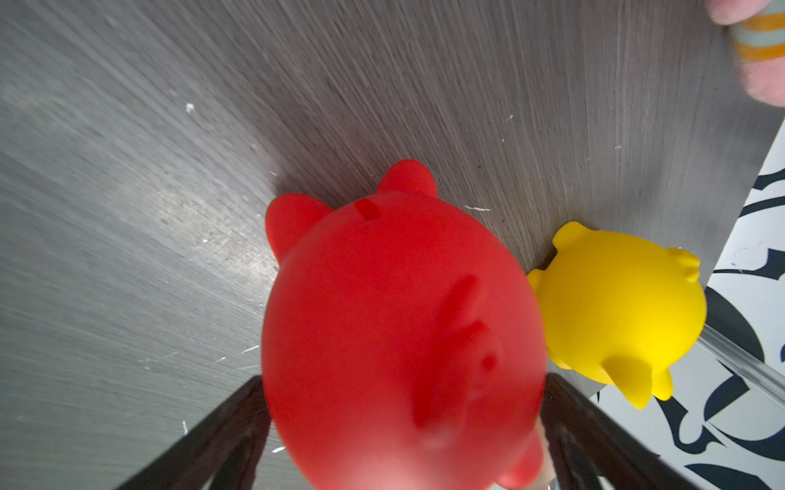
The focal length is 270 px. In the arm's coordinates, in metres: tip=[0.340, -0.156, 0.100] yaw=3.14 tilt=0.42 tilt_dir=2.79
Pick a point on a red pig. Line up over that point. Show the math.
Red pig: pixel (404, 339)
Spot straight below the gripper: (342, 245)
Offset right in the picture ≈ -0.001 m
Offset up in the picture ≈ 0.034 m (as if seen from straight overhead; perspective puts the point's pixel below the landing spot)
Picture right, in the arm's axes = (cos(yaw), sin(yaw)) = (cos(3.14), sin(3.14)) = (-1.000, 0.002)
Picture up, in the arm's axes = (-sin(yaw), cos(yaw)) = (-0.002, -1.000)
Move = offset right × picture right + offset up × picture up = -0.001 × (-1.000, 0.002) + 0.034 × (-0.002, -1.000) = (0.001, -0.034) m
Goal = tip + move = (0.340, -0.156) + (0.001, -0.034) = (0.341, -0.190) m
Length of the move = √(0.001² + (-0.034)²) = 0.034 m
Lined up to begin with (within 0.02 m)? 0.034 ≥ 0.02, so no
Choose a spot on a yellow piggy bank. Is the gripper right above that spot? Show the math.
Yellow piggy bank: pixel (620, 291)
Spot straight below the gripper: (342, 245)
Offset right in the picture ≈ 0.168 m
Offset up in the picture ≈ -0.040 m
Picture right, in the arm's axes = (cos(yaw), sin(yaw)) = (cos(3.14), sin(3.14)) = (-1.000, 0.002)
Picture up, in the arm's axes = (-sin(yaw), cos(yaw)) = (-0.002, -1.000)
Move = offset right × picture right + offset up × picture up = 0.168 × (-1.000, 0.002) + (-0.040) × (-0.002, -1.000) = (-0.168, 0.040) m
Goal = tip + move = (0.340, -0.156) + (-0.168, 0.040) = (0.172, -0.116) m
Length of the move = √((-0.168)² + 0.040²) = 0.173 m
Lined up (within 0.02 m)? 0.173 ≥ 0.02, so no
